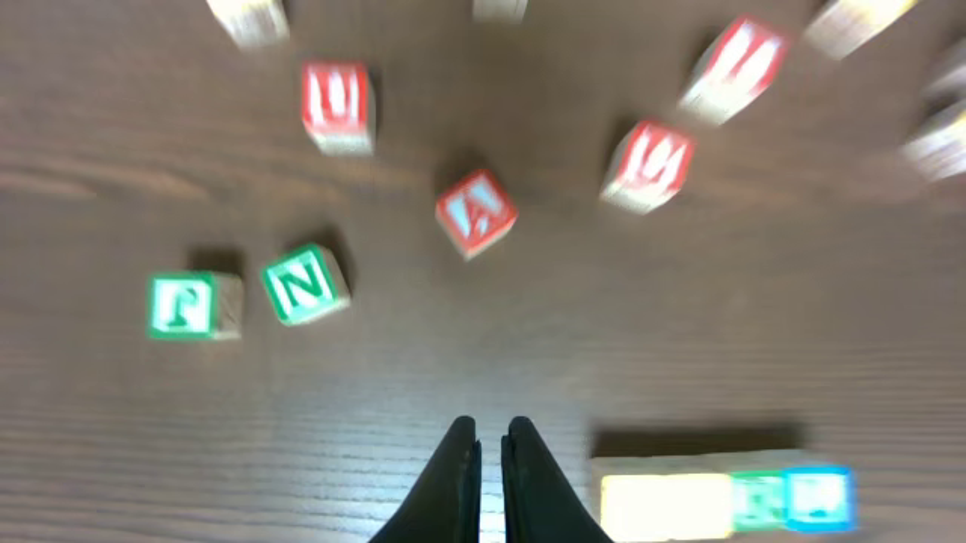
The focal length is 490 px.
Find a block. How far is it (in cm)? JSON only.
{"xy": [304, 279], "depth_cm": 23.1}
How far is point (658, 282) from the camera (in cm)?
27.2
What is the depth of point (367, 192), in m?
0.268
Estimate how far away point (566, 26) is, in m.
0.283
